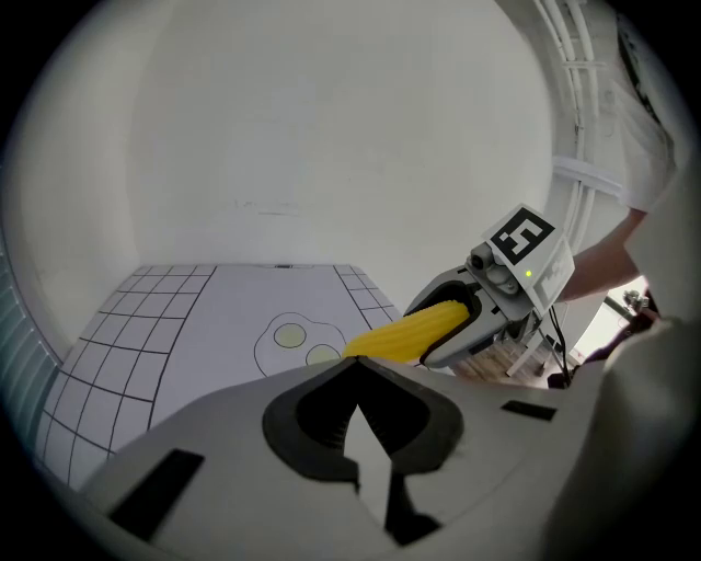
proximity winner pixel column 273, row 373 vs pixel column 214, row 308 = pixel column 273, row 373
depth to the corn cob seen at column 411, row 330 (centimeters) = 15.6
pixel column 245, row 301 compared to pixel column 444, row 343, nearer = pixel column 444, row 343
sensor-to-pixel column 447, row 160 distance (centimeters) = 41.8
far object pixel column 331, row 332 vs pixel column 469, row 294 = pixel column 331, row 332
pixel column 447, row 160 / the corn cob seen at column 411, row 330 distance (centimeters) = 56.1
